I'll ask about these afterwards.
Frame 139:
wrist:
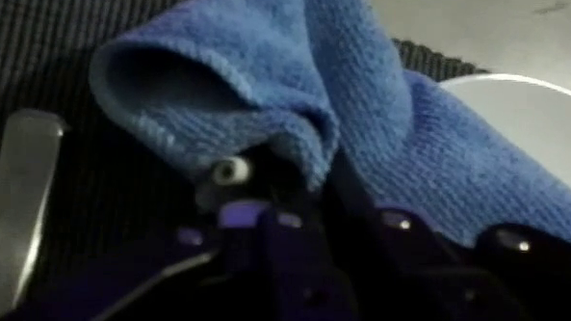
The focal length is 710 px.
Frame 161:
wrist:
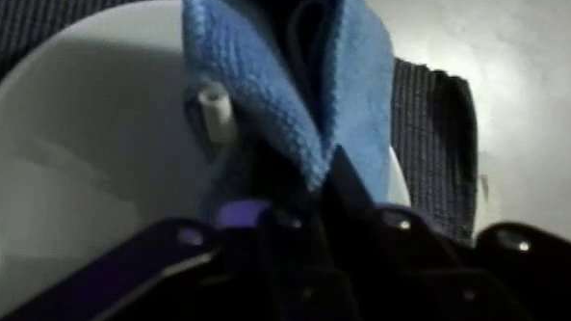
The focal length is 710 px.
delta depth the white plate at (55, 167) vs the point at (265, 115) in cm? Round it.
around 4 cm

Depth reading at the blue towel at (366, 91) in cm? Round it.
around 16 cm

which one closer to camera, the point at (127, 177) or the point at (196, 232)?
the point at (196, 232)

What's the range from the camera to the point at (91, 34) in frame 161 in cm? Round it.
around 19 cm

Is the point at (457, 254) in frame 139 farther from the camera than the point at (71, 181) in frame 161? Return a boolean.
false

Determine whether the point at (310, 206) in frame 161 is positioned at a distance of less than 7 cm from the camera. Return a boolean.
false

